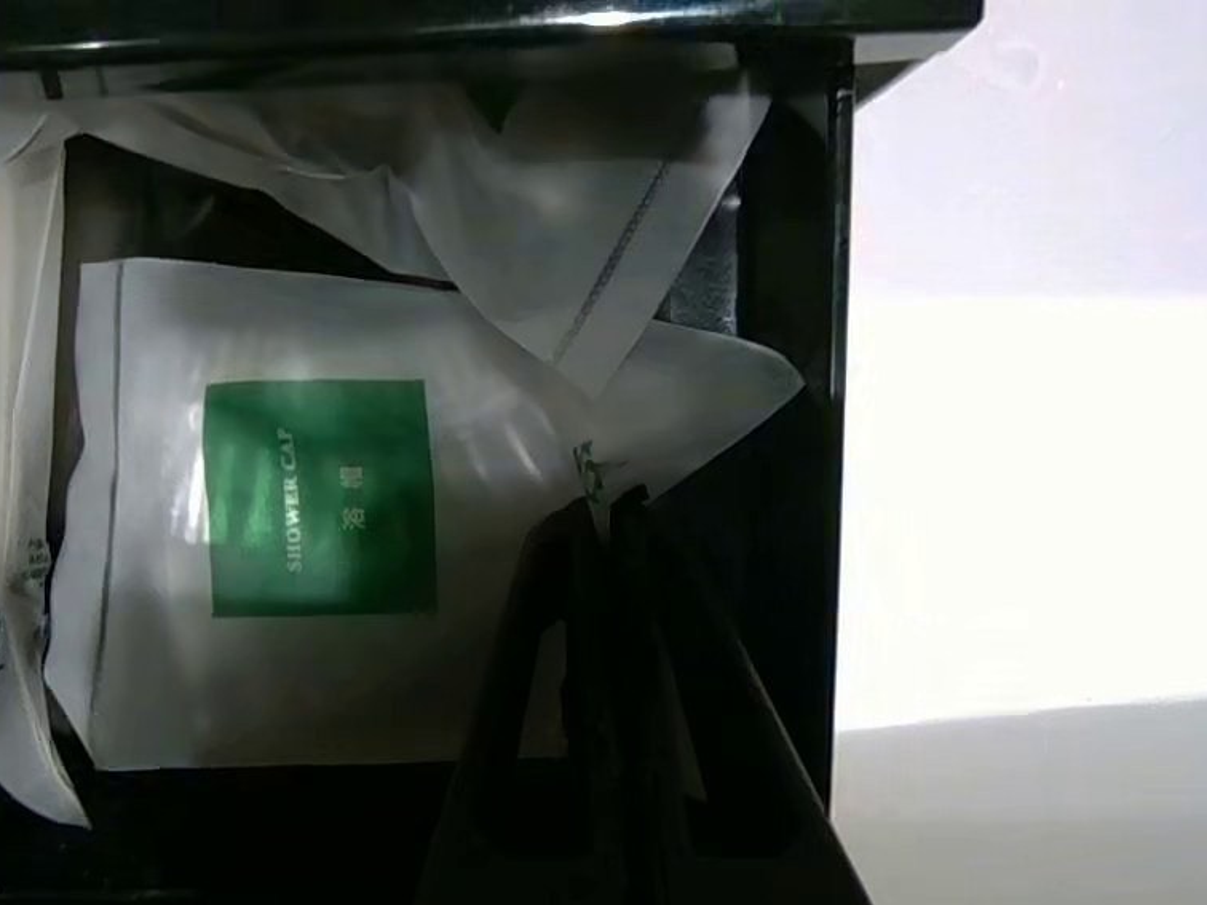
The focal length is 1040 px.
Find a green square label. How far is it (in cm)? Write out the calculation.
Position in the image: (315, 441)
Edge pixels: (315, 380), (323, 613)
Apparent span = √((323 - 315)² + (613 - 380)²) = 233 px
Physical span ≈ 3.3 cm
Distance from the camera = focal length · physical span / apparent span = 1040 · 3.3 / 233 = 14.7 cm
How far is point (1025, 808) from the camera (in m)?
0.252
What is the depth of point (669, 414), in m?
0.143
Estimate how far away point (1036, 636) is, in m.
0.300
